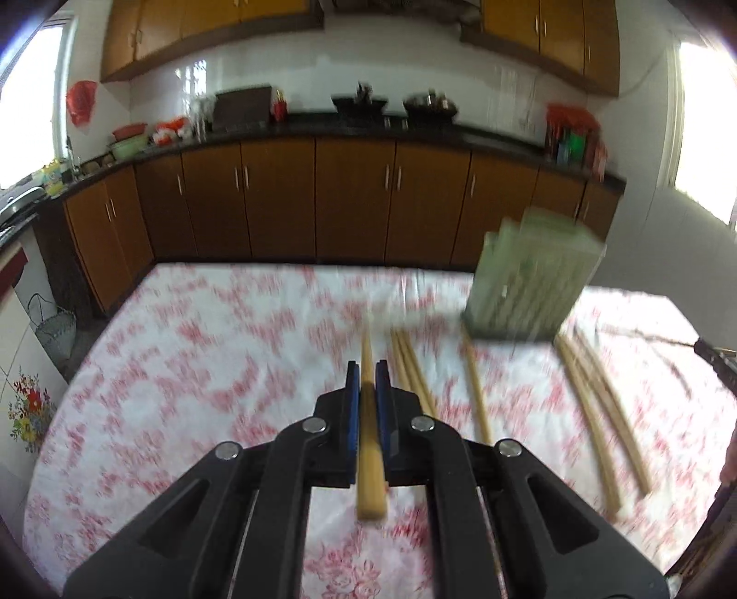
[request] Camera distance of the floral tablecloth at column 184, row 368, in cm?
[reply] 24.1
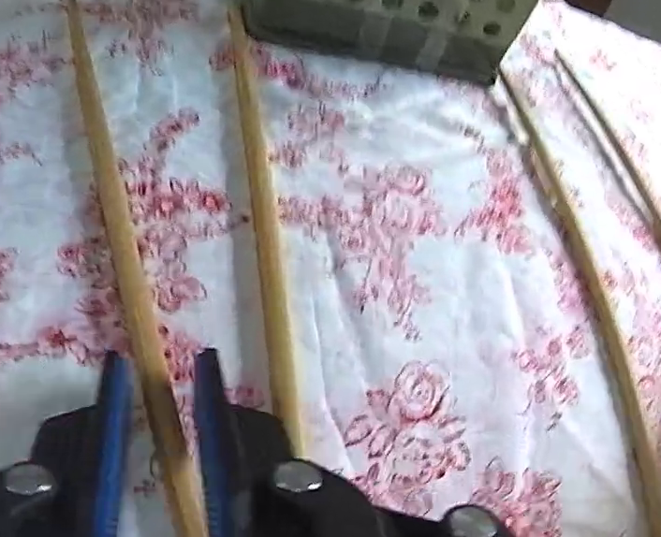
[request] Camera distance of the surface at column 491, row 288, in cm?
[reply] 18.9
